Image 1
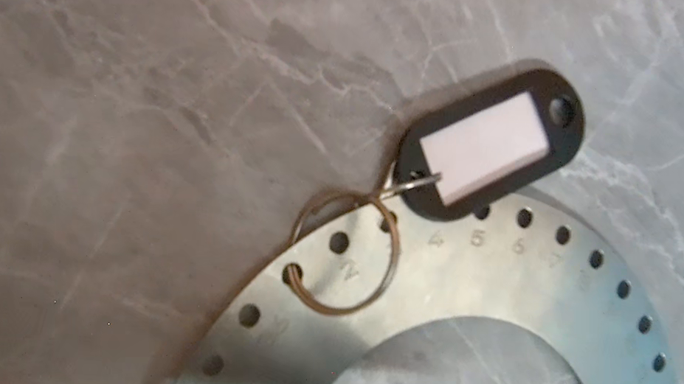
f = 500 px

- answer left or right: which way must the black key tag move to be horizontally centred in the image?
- left
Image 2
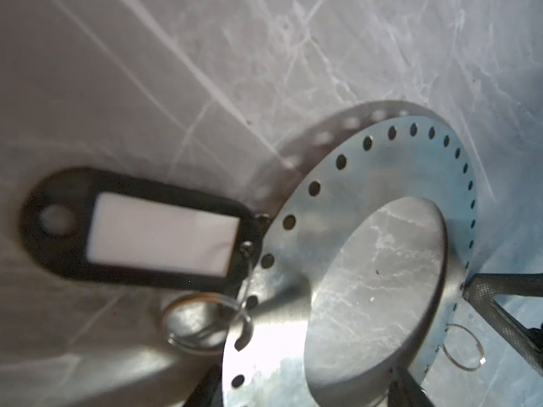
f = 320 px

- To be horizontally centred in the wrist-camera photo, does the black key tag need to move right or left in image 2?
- right
